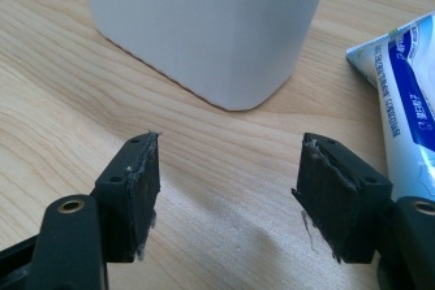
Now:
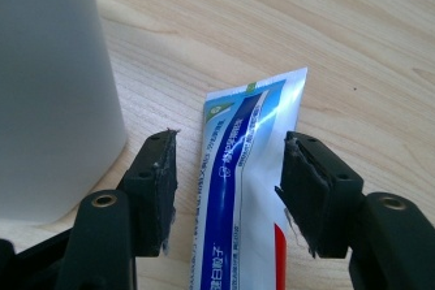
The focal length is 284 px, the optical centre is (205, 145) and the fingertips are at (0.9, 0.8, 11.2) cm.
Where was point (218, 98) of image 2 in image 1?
[361, 46]
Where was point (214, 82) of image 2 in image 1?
[349, 44]
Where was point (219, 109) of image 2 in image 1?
[370, 50]
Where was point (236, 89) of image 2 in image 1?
[376, 39]
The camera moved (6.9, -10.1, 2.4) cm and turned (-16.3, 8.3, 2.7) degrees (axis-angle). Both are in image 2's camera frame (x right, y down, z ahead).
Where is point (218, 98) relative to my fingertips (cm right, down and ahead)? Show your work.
Same point in image 1: (361, 46)
Lens distortion: small
Without the rotation = (361, 46) rotated by (16.3, -8.3, -2.7) degrees = (323, -54)
Shift in y = -54 − 98 = -152 px
Pixels from centre = -54 − 145 = -199 px
Depth = (focal length × move down − pixels from centre × move ahead) / shift = (284 × (-10.1) − (-199) × 2.4) / (-152) = (-2868.4 − (-477.6)) / (-152) = -2390.8 / (-152) = 15.7 cm
Right of the camera = (x − centre x) × depth / focal length = (218 − 205) × 15.7 / 284 = 0.7 cm
Down from the camera = (y − centre y) × depth / focal length = (98 − 145) × 15.7 / 284 = -2.6 cm
From the fingertips = (right, down, depth) − fingertips = (0.7, -2.6, 15.7) − (0.9, 0.8, 11.2) = (-0.2, -3.4, 4.5) cm
Between the fingers? no
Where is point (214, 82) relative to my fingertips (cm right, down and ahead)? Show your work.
Same point in image 1: (349, 44)
Lens distortion: small
Without the rotation = (349, 44) rotated by (16.3, -8.3, -2.7) degrees = (311, -56)
Shift in y = -56 − 82 = -138 px
Pixels from centre = -56 − 145 = -201 px
Depth = (focal length × move down − pixels from centre × move ahead) / shift = (284 × (-10.1) − (-201) × 2.4) / (-138) = (-2868.4 − (-482.4)) / (-138) = -2386 / (-138) = 17.3 cm
Right of the camera = (x − centre x) × depth / focal length = (214 − 205) × 17.3 / 284 = 0.5 cm
Down from the camera = (y − centre y) × depth / focal length = (82 − 145) × 17.3 / 284 = -3.8 cm
From the fingertips = (right, down, depth) − fingertips = (0.5, -3.8, 17.3) − (0.9, 0.8, 11.2) = (-0.4, -4.6, 6.1) cm
Between the fingers? no
